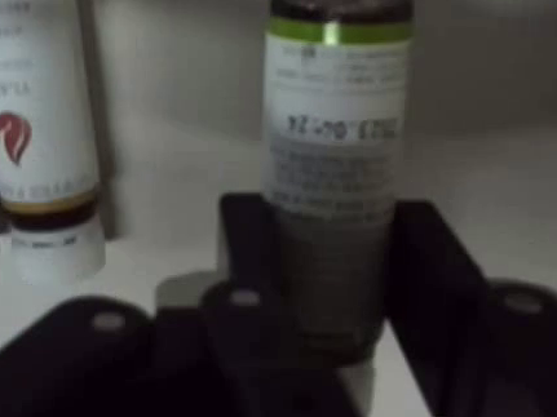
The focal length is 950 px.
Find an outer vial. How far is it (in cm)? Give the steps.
Position in the image: (337, 32)
Endpoints: (266, 170), (395, 177)
Span in pixels = √((395 - 266)² + (177 - 170)²) = 129 px
Real span ≈ 2.1 cm
Depth = focal length × real span / span in pixels = 950 × 2.1 / 129 = 15.5 cm
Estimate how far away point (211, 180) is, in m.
0.231
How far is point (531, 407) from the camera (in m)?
0.100
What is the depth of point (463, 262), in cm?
14.2
